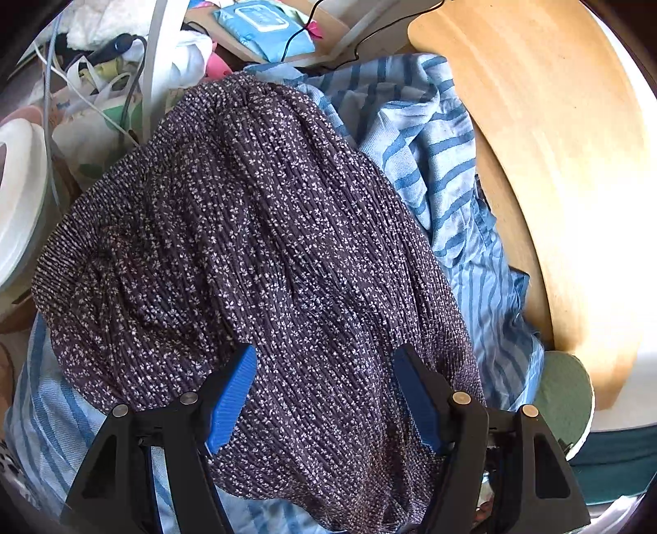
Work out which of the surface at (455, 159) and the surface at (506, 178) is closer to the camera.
surface at (455, 159)
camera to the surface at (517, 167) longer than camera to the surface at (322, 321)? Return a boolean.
True
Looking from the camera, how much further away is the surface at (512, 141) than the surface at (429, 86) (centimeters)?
4.0
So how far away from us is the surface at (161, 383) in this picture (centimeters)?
10.8
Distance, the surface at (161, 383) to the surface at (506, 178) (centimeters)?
51.5
